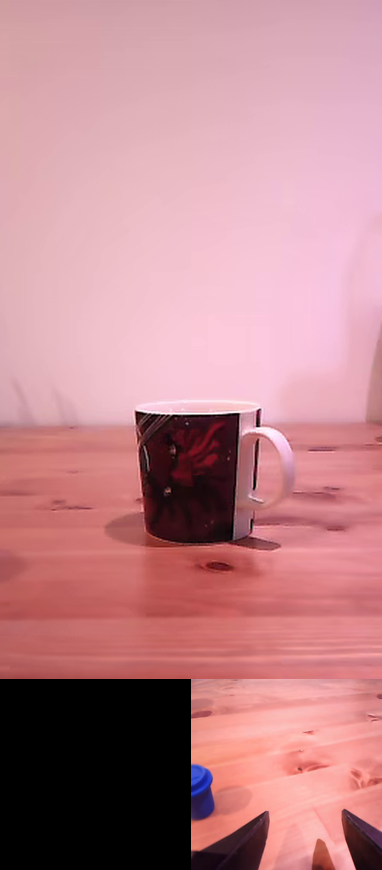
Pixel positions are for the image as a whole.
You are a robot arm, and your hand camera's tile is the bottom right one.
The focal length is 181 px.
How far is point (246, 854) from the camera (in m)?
0.09
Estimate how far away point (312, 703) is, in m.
0.38
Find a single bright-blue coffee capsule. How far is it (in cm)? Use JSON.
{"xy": [191, 790], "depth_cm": 13.1}
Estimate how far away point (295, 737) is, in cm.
27.3
